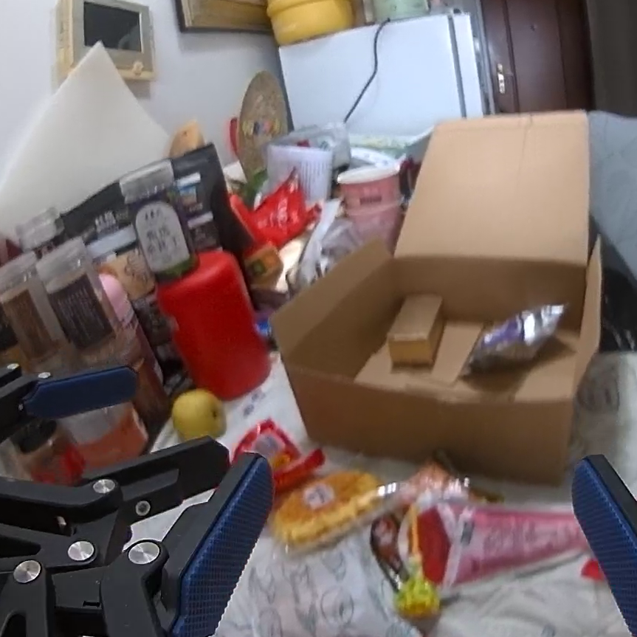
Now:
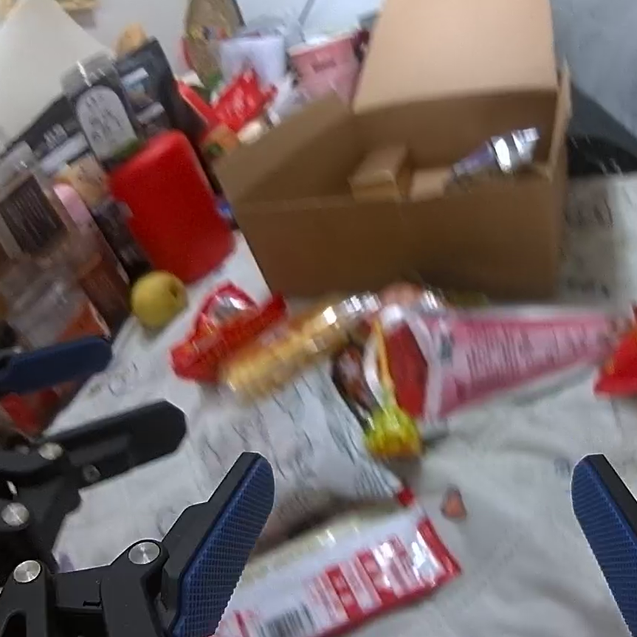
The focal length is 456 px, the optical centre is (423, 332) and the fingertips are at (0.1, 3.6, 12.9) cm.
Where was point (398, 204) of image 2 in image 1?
[439, 400]
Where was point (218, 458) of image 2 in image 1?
[268, 598]
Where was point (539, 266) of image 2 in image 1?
[552, 460]
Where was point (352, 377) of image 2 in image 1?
[386, 542]
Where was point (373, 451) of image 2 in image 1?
[402, 611]
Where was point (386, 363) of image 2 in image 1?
[416, 538]
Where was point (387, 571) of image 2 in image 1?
out of view
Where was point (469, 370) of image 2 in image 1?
[483, 550]
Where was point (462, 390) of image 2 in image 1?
[476, 565]
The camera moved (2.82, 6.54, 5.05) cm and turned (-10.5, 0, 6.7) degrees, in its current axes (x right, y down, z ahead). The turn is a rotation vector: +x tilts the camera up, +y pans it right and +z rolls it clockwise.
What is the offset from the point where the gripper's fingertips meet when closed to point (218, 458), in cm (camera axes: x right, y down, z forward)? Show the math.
Match in image 1: (268, 598)
Lens distortion: large, but it has little effect on this depth
With the camera's turn undone = (268, 598) rotated by (10.5, 0, -6.7) degrees = (306, 510)
Shift in x = 306 - 218 = 88 px
Pixels from centre = 306 - 423 = -117 px
Depth = (focal length * move right - pixels from centre * move ahead) / shift = (456 * 2.82 - (-117) * 5.05) / 88 = (1285.92 - (-590.85)) / 88 = 1876.77 / 88 = 21.3 cm
Right of the camera: about -10.7 cm
Down from the camera: about 6.6 cm
From the fingertips = (right, down, depth) - fingertips = (-10.7, 6.6, 21.3) - (0.1, 3.6, 12.9) = (-10.8, 3.0, 8.4) cm
Is that point where the fingertips would close? no
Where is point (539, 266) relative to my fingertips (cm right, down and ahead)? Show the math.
Match in image 1: (552, 460)
Lens distortion: too large to triangulate
Estimated depth: about 27.6 cm
Right of the camera: about 7.3 cm
Down from the camera: about -4.2 cm
From the fingertips = (right, down, depth) - fingertips = (7.3, -4.2, 27.6) - (0.1, 3.6, 12.9) = (7.2, -7.8, 14.7) cm
Is that point where the fingertips would close? no
